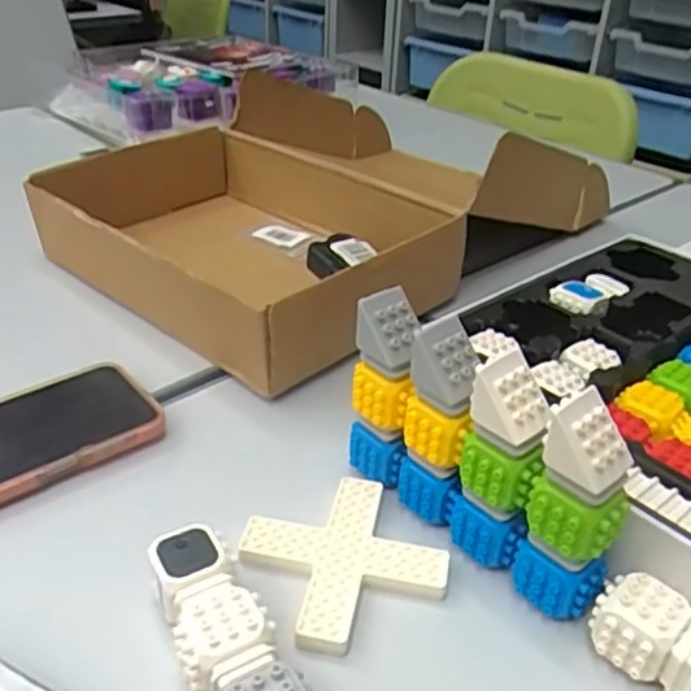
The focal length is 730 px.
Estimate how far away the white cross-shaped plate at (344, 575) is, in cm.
36.4
